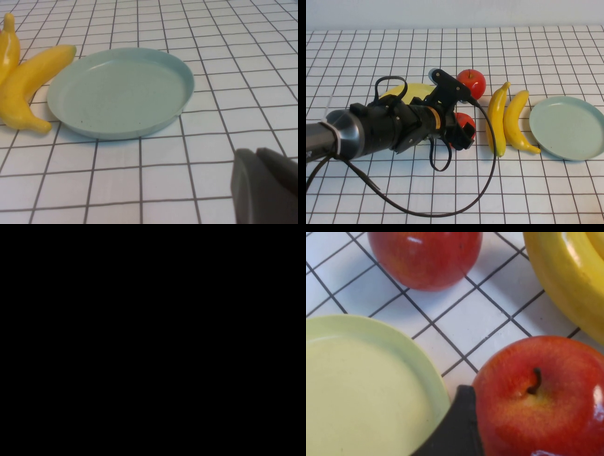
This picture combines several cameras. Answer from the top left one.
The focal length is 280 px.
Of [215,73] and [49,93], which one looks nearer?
[49,93]

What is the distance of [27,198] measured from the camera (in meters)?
0.257

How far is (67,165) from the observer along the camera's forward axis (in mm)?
285

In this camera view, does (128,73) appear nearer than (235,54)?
Yes

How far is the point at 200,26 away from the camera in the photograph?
524mm

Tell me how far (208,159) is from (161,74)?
158 mm

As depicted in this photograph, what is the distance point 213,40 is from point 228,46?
3.1 cm

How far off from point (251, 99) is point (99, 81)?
0.204 meters

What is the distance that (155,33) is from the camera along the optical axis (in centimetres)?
50.7

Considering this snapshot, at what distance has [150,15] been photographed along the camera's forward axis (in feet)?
1.869

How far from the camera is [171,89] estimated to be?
37.3cm

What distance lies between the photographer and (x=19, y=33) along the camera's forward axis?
51.5 centimetres

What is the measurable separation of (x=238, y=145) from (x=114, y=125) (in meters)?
0.140

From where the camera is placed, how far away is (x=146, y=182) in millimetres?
268

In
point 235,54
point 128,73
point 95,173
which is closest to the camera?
point 95,173

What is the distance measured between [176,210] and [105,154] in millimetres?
94

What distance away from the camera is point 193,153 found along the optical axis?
0.294 m

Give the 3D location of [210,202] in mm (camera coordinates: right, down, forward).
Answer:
(58, 78, 251)

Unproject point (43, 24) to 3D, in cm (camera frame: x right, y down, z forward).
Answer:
(-19.5, -17.4, 54.4)

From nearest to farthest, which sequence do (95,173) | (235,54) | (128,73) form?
(95,173) < (128,73) < (235,54)

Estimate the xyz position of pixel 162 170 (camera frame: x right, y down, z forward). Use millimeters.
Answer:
(17, 55, 278)

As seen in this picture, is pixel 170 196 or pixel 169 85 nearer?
pixel 170 196

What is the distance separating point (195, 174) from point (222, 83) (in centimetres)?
16.2
